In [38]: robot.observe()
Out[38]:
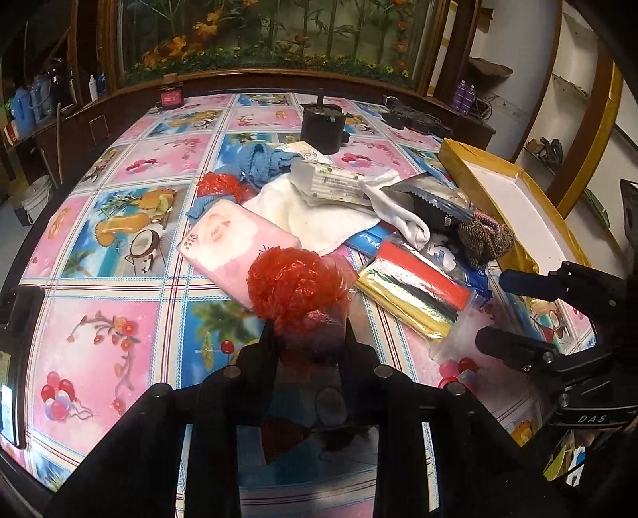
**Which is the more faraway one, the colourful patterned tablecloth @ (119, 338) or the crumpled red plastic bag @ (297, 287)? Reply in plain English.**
My answer is the colourful patterned tablecloth.

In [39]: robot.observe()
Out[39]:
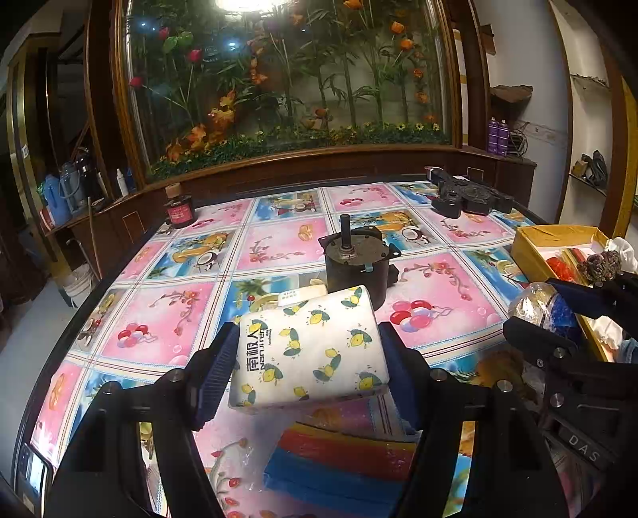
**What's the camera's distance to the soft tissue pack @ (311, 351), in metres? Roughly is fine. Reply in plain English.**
The depth is 0.10 meters.

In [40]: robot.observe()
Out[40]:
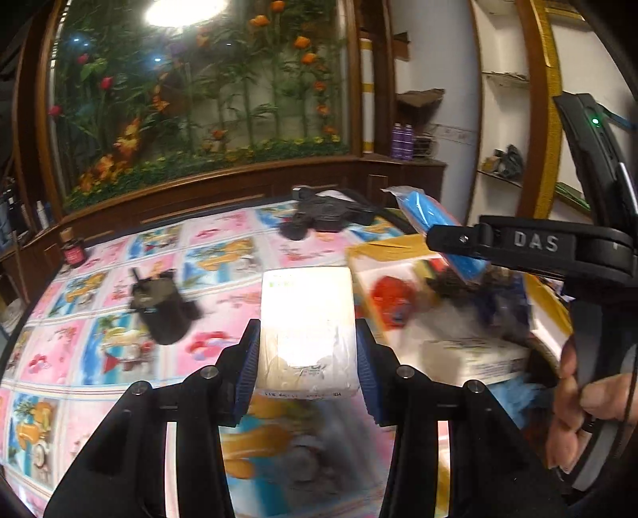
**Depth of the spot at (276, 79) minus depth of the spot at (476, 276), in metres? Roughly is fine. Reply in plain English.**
Close to 0.89 meters.

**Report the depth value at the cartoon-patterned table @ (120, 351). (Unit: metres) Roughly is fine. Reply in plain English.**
Somewhere near 0.21 meters.

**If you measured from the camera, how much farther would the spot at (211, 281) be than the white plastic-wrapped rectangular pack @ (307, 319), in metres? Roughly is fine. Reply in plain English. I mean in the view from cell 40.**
It's 0.22 meters farther away.

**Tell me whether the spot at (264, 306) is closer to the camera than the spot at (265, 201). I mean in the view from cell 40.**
yes

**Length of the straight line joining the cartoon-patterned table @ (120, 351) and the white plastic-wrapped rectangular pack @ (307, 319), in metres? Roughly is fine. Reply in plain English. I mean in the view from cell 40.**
0.26 meters

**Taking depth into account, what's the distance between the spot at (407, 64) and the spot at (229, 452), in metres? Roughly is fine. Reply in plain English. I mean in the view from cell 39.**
Straight line: 1.54 meters.

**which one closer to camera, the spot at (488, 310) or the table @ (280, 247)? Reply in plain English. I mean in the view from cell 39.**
The closer one is the spot at (488, 310).

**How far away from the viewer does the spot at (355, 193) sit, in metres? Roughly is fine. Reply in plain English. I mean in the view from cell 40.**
The spot at (355, 193) sits about 0.63 meters away.

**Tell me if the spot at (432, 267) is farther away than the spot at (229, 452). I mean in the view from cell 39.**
yes

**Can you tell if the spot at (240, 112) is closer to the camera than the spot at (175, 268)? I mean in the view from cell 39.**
no

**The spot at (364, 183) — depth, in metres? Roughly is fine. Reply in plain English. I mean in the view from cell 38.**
0.18 meters.

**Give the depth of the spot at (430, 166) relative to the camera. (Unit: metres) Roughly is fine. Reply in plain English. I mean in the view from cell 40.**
About 1.28 meters.

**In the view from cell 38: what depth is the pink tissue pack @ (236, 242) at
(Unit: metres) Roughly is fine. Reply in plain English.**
That's 0.15 meters.

